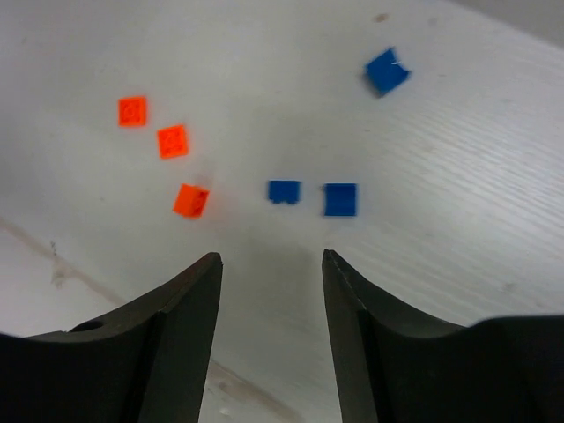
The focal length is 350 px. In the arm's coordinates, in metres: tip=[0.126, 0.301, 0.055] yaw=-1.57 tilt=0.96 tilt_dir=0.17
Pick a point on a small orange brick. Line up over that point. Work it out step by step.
Small orange brick: at (173, 140)
Going straight down, the gripper lands at: (289, 254)
Gap right in the picture ~ -0.064 m
Gap up in the picture ~ 0.064 m
Picture right, in the arm's axes = (cos(yaw), sin(yaw)) = (cos(-1.57), sin(-1.57)) = (0.001, -1.000)
Picture up, in the arm's axes = (-sin(yaw), cos(yaw)) = (1.000, 0.001)
Move = gap right * picture right + gap up * picture up = -0.064 * (0.001, -1.000) + 0.064 * (1.000, 0.001) = (0.064, 0.064) m
New position = tip + move = (0.126, 0.301) + (0.064, 0.064) = (0.190, 0.365) m
Length of the move = sqrt(0.064**2 + 0.064**2) = 0.091 m
Lined up before moving (within 0.02 m)? 0.091 >= 0.02, so no
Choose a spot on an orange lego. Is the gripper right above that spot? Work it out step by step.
Orange lego: at (132, 107)
Going straight down, the gripper lands at: (289, 254)
Gap right in the picture ~ -0.089 m
Gap up in the picture ~ 0.084 m
Picture right, in the arm's axes = (cos(yaw), sin(yaw)) = (cos(-1.57), sin(-1.57)) = (0.001, -1.000)
Picture up, in the arm's axes = (-sin(yaw), cos(yaw)) = (1.000, 0.001)
Move = gap right * picture right + gap up * picture up = -0.089 * (0.001, -1.000) + 0.084 * (1.000, 0.001) = (0.084, 0.089) m
New position = tip + move = (0.126, 0.301) + (0.084, 0.089) = (0.210, 0.390) m
Length of the move = sqrt(0.084**2 + 0.089**2) = 0.122 m
Lined up (within 0.02 m)? 0.122 >= 0.02, so no
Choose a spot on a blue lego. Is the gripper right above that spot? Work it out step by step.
Blue lego: at (386, 72)
Going straight down, the gripper lands at: (289, 254)
Gap right in the picture ~ 0.051 m
Gap up in the picture ~ 0.087 m
Picture right, in the arm's axes = (cos(yaw), sin(yaw)) = (cos(-1.57), sin(-1.57)) = (0.001, -1.000)
Picture up, in the arm's axes = (-sin(yaw), cos(yaw)) = (1.000, 0.001)
Move = gap right * picture right + gap up * picture up = 0.051 * (0.001, -1.000) + 0.087 * (1.000, 0.001) = (0.087, -0.051) m
New position = tip + move = (0.126, 0.301) + (0.087, -0.051) = (0.213, 0.250) m
Length of the move = sqrt(0.087**2 + (-0.051)**2) = 0.101 m
Lined up (within 0.02 m)? 0.101 >= 0.02, so no
